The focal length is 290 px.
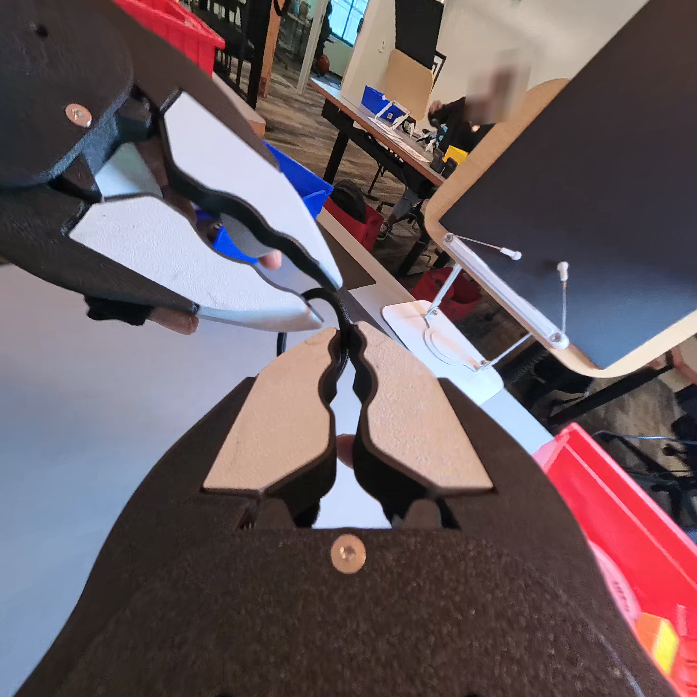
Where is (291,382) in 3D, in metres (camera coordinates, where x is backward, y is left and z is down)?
(-0.093, 0.018, 0.011)

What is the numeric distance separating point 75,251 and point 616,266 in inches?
18.35

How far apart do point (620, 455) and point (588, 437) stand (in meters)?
2.292

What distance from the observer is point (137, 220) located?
98 mm

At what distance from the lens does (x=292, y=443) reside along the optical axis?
7.3 centimetres

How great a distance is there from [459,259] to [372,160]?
4462 mm

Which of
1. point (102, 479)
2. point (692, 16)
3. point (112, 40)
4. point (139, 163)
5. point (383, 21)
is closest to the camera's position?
point (112, 40)

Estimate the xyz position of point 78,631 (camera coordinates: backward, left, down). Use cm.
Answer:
(-4.4, 4.1, 4.3)

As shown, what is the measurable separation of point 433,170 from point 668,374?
402.7 centimetres

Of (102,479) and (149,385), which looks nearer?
(102,479)

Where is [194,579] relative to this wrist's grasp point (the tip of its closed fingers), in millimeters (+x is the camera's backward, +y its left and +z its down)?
(97, 24, 45)

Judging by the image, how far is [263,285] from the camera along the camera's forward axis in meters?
0.119

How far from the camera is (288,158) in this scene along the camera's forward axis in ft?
1.687

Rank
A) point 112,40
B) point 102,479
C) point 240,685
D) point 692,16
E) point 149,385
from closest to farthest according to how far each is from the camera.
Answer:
point 240,685 < point 112,40 < point 102,479 < point 149,385 < point 692,16

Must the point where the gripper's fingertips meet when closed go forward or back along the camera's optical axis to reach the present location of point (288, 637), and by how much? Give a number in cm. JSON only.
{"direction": "back", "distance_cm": 10.3}

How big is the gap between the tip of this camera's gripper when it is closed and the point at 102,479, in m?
0.224

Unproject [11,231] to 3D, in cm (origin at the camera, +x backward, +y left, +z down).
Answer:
(-8.3, 9.6, -3.3)

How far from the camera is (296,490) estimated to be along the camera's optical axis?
6.8 cm

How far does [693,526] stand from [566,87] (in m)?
2.463

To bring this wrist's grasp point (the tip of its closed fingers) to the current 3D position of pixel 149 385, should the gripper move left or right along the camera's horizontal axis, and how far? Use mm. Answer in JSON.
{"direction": "left", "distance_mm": 186}

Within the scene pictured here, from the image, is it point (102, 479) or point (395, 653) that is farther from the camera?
point (102, 479)

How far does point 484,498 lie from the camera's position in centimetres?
6.2

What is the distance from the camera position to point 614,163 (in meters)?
0.338

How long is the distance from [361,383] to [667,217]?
428 mm

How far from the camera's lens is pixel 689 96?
309mm

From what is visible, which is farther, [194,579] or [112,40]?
[112,40]

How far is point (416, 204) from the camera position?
8.743 feet
